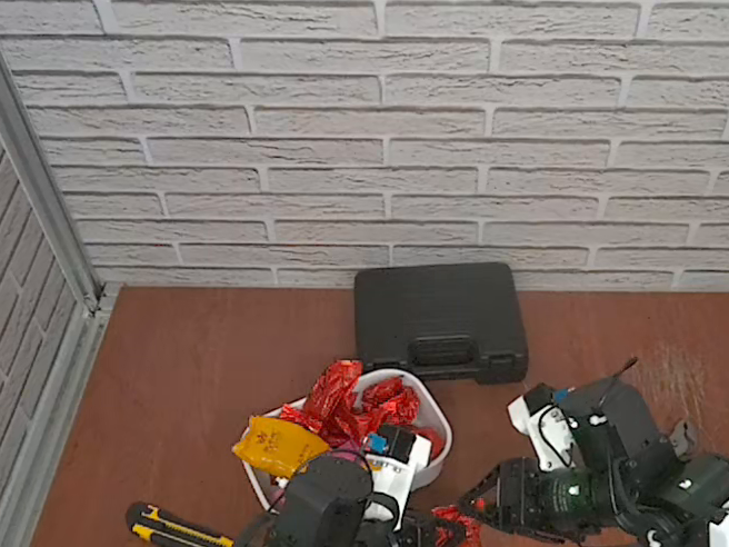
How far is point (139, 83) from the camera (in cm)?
101.0
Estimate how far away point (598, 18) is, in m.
0.94
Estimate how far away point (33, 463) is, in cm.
109.1
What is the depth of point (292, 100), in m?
1.01
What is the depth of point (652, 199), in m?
1.15
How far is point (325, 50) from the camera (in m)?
0.97
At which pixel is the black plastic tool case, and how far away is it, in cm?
(419, 320), 117.7 cm
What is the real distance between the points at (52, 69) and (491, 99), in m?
0.55
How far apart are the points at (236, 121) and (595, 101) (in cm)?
46.3
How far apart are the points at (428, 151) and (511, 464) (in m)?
0.52
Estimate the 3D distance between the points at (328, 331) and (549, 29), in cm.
50.7
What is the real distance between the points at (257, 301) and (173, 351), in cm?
14.6
